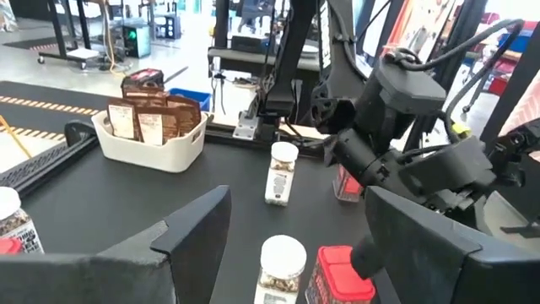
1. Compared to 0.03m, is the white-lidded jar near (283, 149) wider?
Yes.
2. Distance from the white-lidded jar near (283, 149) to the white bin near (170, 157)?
~0.220m
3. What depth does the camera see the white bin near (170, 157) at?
It's about 0.518m away.
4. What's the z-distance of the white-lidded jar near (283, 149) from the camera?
Around 0.468m.
